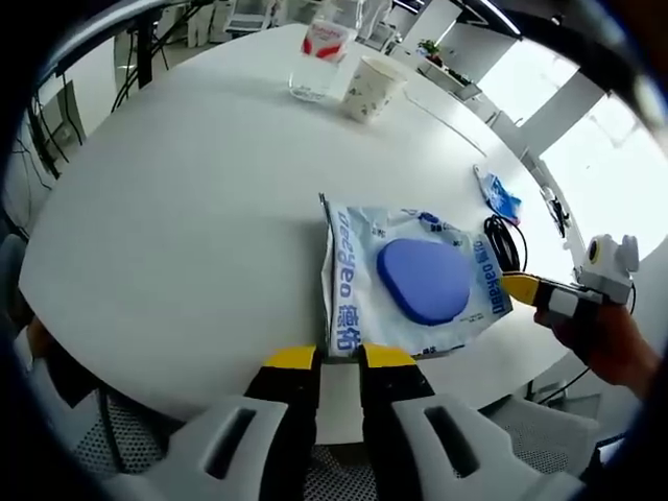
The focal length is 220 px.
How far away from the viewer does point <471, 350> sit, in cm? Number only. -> 17.3
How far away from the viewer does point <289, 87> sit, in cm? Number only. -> 22.8
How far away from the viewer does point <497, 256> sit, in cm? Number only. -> 25.4
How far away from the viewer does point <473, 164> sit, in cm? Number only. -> 38.3
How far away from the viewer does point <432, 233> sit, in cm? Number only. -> 20.3
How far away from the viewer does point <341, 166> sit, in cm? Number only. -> 20.2
